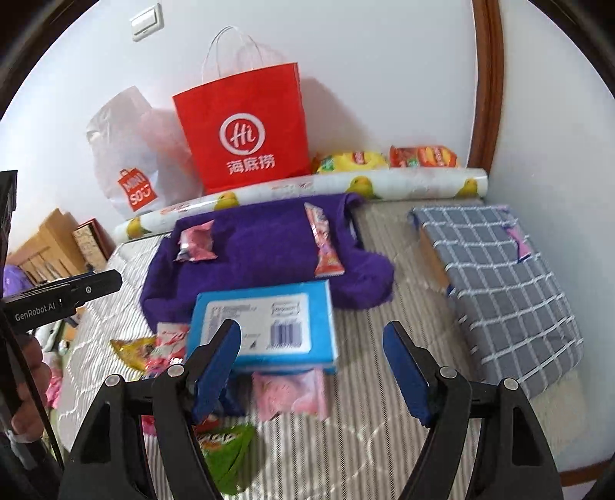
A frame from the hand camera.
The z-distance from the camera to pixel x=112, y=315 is 31.7cm.
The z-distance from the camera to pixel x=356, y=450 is 17.7cm.
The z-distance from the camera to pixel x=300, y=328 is 21.8cm.
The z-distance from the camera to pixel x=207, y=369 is 7.3cm.
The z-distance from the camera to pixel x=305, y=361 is 20.0cm.
